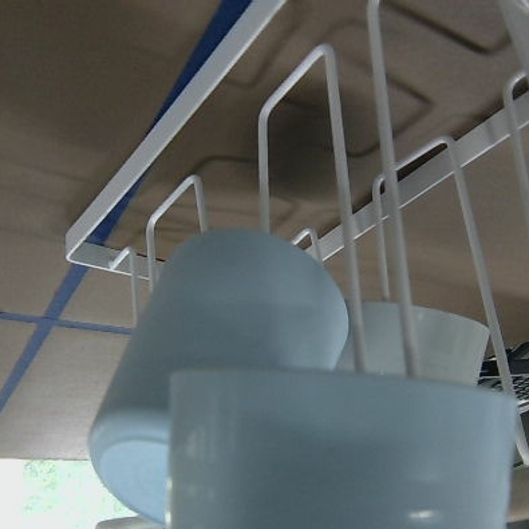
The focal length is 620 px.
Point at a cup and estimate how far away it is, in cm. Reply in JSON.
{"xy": [241, 300], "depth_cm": 19.1}
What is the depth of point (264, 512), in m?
0.11
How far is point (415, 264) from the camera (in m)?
0.41
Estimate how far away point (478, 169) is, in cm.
31.7
